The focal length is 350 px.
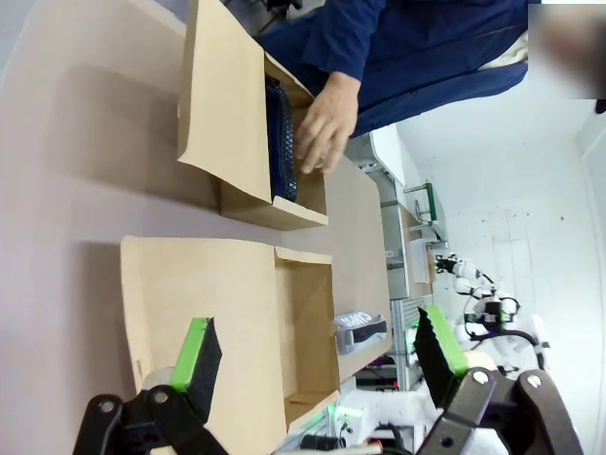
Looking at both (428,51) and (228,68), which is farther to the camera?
(428,51)

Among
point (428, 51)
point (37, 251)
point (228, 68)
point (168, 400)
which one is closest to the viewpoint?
point (168, 400)

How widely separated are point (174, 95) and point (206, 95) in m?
0.14

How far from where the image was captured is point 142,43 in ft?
1.24

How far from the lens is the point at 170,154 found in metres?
0.41

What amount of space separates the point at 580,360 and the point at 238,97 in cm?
381.2

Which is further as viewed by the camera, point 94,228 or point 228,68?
point 228,68

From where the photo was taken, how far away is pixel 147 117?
1.251ft

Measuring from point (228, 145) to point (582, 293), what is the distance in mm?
3700

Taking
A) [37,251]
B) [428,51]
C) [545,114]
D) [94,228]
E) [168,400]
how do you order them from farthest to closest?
[545,114], [428,51], [94,228], [37,251], [168,400]

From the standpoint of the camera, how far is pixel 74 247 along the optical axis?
0.929 ft

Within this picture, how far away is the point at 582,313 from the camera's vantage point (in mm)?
2609

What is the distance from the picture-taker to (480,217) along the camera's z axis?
3.30 m

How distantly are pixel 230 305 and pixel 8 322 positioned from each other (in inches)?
8.63

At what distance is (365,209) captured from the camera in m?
1.07

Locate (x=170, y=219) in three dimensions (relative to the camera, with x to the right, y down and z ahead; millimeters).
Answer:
(-157, -9, 399)

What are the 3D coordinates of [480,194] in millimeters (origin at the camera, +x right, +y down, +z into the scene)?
(1829, -343, 3317)

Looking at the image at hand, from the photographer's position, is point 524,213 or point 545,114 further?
point 524,213

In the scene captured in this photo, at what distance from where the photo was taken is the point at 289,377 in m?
0.57

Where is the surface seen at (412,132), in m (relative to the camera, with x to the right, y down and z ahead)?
(1.017, -0.886, 3.095)

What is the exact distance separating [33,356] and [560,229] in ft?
12.62

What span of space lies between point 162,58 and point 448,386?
475 mm

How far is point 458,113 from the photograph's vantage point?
109.47 inches
